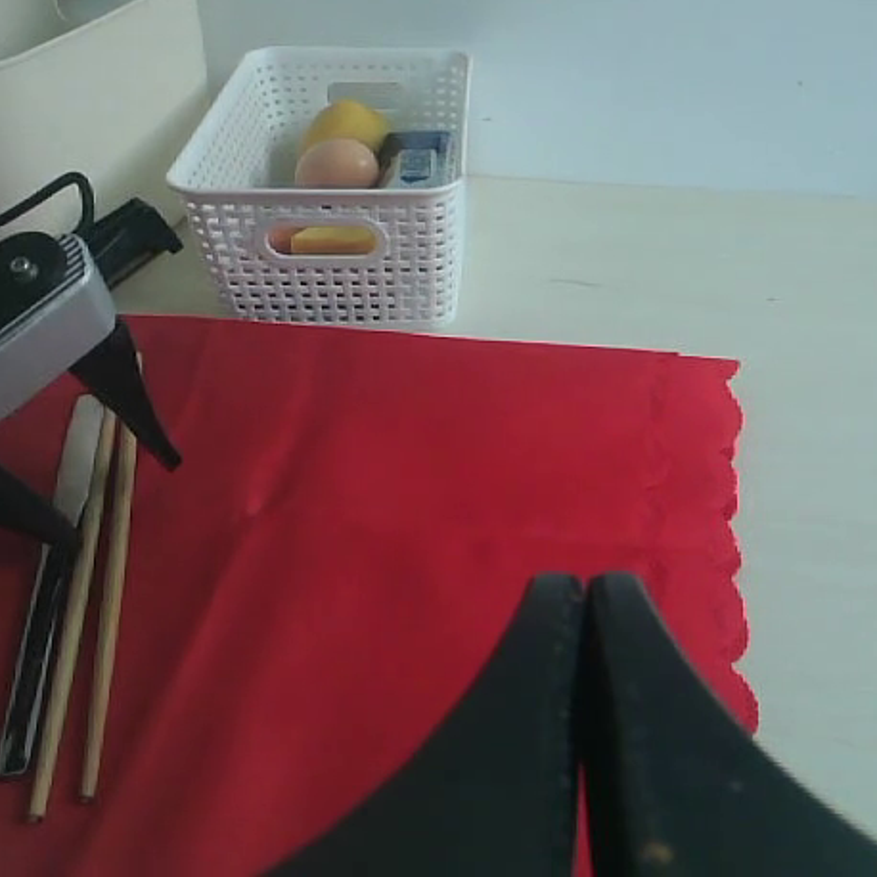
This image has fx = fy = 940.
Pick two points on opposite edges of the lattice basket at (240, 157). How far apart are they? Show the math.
True size ≈ 14.6 cm
Opposite edges: (169, 181), (463, 190)
Size in the image = √((463 − 169)² + (190 − 181)²) = 294 px
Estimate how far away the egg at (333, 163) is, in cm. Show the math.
True size ≈ 5.0 cm
Opposite edges: (297, 163), (378, 163)
Size in the image = 378 − 297 = 81 px
Depth = focal length × true size / size in the image = 940 × 5.0 / 81 = 58.0 cm
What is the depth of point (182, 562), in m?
0.386
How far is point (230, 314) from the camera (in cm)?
51.9
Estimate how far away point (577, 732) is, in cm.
9.4
